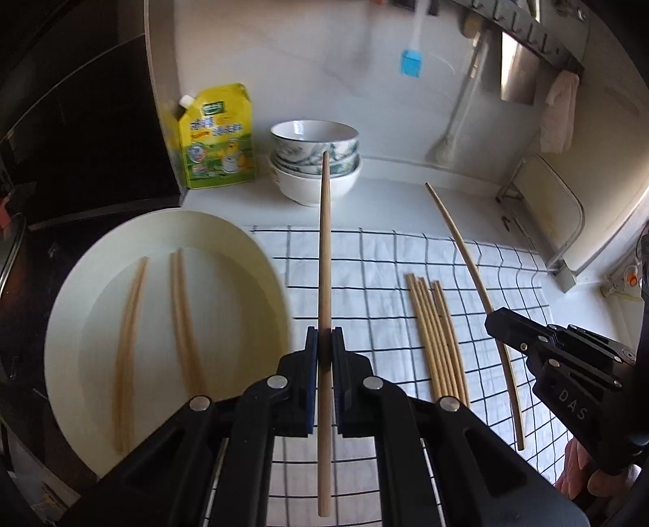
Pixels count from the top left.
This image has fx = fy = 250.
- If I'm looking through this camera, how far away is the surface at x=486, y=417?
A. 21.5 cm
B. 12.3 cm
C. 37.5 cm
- A
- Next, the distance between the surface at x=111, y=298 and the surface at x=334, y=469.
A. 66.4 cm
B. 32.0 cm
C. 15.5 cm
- B
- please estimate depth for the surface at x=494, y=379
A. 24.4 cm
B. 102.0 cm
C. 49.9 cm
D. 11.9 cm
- A
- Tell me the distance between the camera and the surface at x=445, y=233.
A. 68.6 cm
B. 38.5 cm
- B
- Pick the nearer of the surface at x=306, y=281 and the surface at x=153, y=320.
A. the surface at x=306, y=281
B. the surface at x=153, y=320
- B
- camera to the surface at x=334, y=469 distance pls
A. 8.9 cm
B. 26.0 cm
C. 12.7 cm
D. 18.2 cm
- D
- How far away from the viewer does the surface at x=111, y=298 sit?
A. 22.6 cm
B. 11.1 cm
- A
